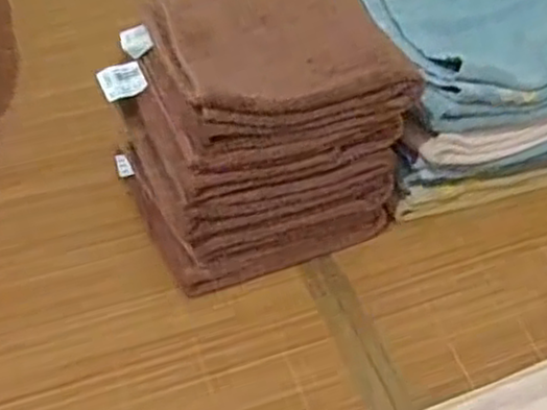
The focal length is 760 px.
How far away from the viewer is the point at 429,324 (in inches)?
18.30

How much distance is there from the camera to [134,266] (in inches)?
19.15

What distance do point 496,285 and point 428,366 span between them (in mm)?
79

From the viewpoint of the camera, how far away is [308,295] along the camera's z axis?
47.9 cm

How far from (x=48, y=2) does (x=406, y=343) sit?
0.483 metres

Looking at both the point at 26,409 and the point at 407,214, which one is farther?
the point at 407,214

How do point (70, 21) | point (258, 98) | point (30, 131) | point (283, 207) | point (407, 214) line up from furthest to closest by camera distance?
point (70, 21)
point (30, 131)
point (407, 214)
point (283, 207)
point (258, 98)

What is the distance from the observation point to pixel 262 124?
1.403 ft

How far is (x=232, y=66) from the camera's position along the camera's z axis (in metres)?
0.442

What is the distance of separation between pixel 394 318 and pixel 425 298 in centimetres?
2.7

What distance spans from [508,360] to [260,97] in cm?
21.2

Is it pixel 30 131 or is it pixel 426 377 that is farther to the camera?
pixel 30 131

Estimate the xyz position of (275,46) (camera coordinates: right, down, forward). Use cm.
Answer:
(0.1, -9.7, 46.5)

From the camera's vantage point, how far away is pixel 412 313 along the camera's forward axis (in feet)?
1.544

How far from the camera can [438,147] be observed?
0.492 meters

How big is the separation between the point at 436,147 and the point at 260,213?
12.5 centimetres

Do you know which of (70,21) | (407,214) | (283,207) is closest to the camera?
(283,207)

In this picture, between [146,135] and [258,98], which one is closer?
[258,98]

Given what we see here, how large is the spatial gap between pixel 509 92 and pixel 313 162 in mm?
143

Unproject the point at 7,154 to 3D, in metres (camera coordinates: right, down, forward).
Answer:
(-0.201, -0.038, 0.576)

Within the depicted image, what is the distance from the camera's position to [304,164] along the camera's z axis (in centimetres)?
45.8

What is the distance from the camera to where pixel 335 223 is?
498 millimetres

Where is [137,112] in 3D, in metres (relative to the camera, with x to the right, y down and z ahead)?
(-0.089, -0.061, 0.498)
